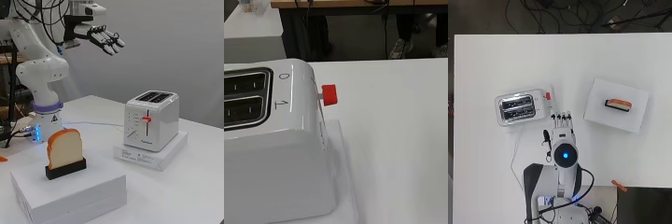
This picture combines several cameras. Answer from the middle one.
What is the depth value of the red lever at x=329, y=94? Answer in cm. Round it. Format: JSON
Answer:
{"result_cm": 39}
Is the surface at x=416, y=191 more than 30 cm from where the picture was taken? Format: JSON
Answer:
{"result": true}
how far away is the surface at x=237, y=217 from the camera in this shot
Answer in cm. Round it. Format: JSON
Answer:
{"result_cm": 39}
